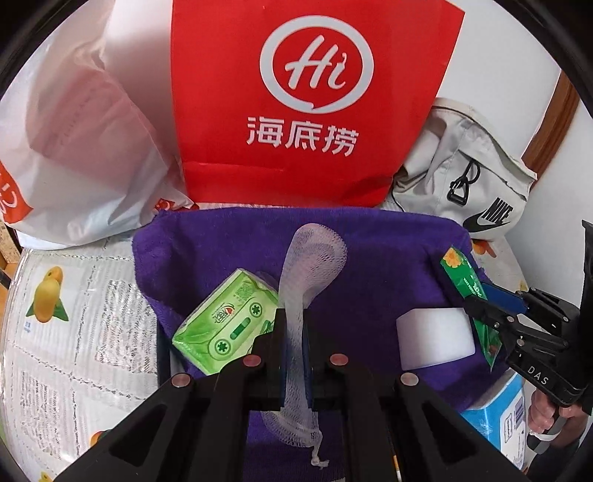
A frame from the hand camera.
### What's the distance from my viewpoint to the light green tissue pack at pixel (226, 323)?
about 13.0 cm

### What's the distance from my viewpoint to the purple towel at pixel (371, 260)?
about 22.3 cm

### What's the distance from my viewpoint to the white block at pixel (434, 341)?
about 15.1 cm

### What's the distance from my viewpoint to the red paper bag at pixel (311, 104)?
about 14.9 cm

